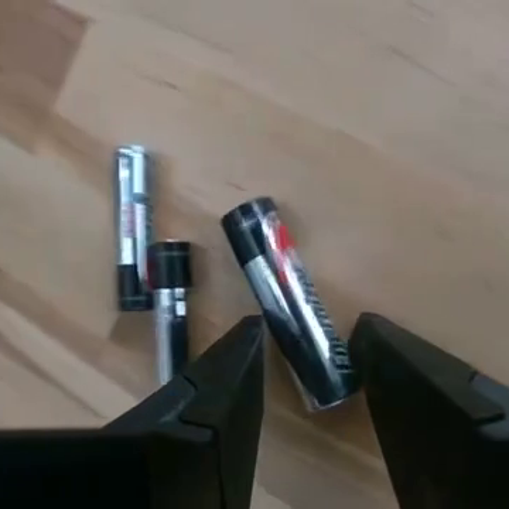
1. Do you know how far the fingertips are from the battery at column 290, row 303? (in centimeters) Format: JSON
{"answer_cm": 1.1}
